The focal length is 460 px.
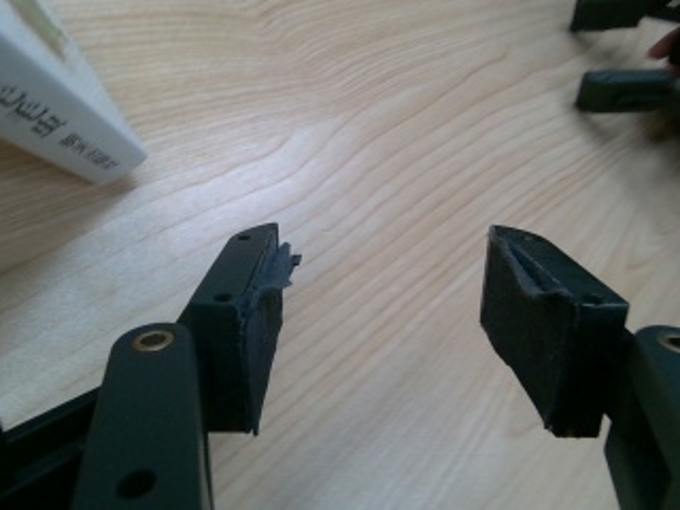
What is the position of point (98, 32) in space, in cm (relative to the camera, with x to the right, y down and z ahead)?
(-7.4, -6.8, 14.0)

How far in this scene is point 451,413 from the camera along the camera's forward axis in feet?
0.505

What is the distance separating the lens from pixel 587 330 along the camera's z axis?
7.1 cm

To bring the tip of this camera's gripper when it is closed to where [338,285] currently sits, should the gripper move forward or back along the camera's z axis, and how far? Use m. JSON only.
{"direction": "forward", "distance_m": 0.038}

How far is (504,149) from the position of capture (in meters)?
0.221

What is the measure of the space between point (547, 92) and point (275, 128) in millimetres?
179

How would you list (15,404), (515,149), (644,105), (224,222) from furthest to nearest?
1. (644,105)
2. (515,149)
3. (224,222)
4. (15,404)

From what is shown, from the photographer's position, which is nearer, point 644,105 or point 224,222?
point 224,222

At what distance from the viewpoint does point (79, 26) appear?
0.137 metres

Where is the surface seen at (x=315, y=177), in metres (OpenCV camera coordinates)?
(-0.008, -0.027, 0.160)

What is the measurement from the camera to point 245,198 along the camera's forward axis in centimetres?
14.4

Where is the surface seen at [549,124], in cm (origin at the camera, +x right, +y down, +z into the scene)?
(11.3, -7.1, 24.9)

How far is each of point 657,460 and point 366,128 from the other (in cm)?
14.4

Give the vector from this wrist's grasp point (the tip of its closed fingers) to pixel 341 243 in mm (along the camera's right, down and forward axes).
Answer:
(-9, -6, 45)

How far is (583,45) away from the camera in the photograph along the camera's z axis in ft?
0.995

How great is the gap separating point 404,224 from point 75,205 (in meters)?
0.107

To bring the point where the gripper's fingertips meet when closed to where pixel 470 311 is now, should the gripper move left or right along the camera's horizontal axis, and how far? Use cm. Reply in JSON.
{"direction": "right", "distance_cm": 4.0}

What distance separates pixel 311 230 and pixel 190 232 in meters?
0.039

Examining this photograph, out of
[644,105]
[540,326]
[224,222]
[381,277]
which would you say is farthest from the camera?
[644,105]

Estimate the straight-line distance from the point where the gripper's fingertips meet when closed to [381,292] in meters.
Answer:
0.047

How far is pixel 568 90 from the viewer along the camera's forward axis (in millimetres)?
272

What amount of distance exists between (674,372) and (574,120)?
23.9 centimetres

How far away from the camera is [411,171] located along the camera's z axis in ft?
0.604

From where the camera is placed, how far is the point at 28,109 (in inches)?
3.25

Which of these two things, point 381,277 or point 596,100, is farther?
point 596,100

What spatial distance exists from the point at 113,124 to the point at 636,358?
4.31 inches
